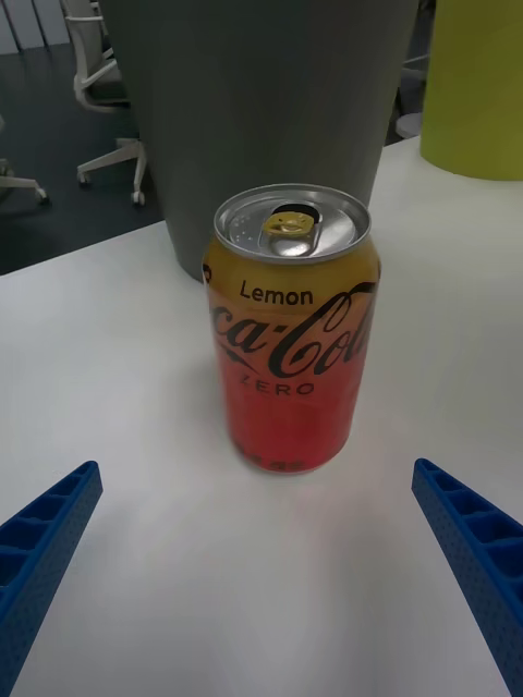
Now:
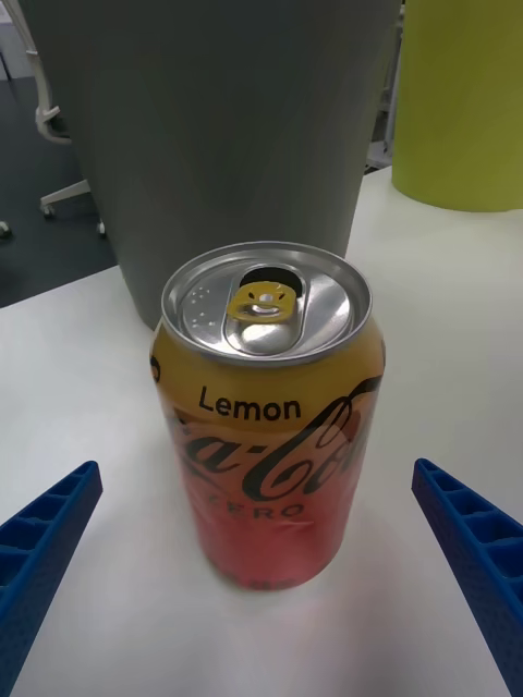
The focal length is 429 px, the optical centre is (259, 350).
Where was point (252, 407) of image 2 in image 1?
[278, 295]
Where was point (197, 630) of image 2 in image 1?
[227, 497]
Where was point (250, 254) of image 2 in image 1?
[280, 194]
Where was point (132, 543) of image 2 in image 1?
[176, 437]
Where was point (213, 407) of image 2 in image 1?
[250, 295]
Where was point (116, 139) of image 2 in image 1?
[171, 103]
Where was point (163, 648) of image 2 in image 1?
[201, 507]
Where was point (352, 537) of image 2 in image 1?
[355, 440]
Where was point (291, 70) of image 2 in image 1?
[321, 42]
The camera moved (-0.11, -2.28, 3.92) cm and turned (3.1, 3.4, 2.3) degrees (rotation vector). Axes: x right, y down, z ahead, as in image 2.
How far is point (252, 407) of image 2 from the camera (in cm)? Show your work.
Same point in image 1: (278, 295)
Lens distortion: small
With the camera's turn undone = (278, 295) rotated by (-3.1, -3.4, -2.3) degrees = (251, 318)
Parallax in y = 318 - 407 = -89 px
Pixels from centre = 318 - 350 = -32 px
Depth = (focal length * move down - pixels from centre * move ahead) / parallax = (429 * (-2.28) - (-32) * 3.92) / (-89) = (-978.12 - (-125.44)) / (-89) = -852.68 / (-89) = 9.6 cm
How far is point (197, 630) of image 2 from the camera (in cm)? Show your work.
Same point in image 1: (227, 497)
Lens distortion: small
With the camera's turn undone = (227, 497) rotated by (-3.1, -3.4, -2.3) degrees = (207, 526)
Parallax in y = 526 - 630 = -104 px
Pixels from centre = 526 - 350 = 176 px
Depth = (focal length * move down - pixels from centre * move ahead) / parallax = (429 * (-2.28) - 176 * 3.92) / (-104) = (-978.12 - 689.92) / (-104) = -1668.04 / (-104) = 16.0 cm
